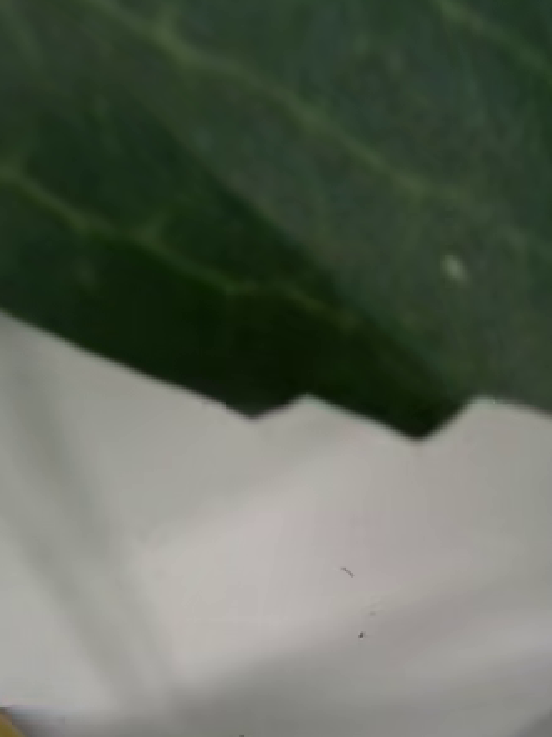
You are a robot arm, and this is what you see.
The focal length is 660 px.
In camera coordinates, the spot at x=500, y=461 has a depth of 8.5 cm.
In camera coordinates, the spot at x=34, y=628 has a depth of 9.2 cm.
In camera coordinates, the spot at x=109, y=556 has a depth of 8.8 cm.
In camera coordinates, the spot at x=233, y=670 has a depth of 9.5 cm.
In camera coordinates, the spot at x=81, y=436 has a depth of 8.2 cm.
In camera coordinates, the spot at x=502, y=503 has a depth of 8.7 cm.
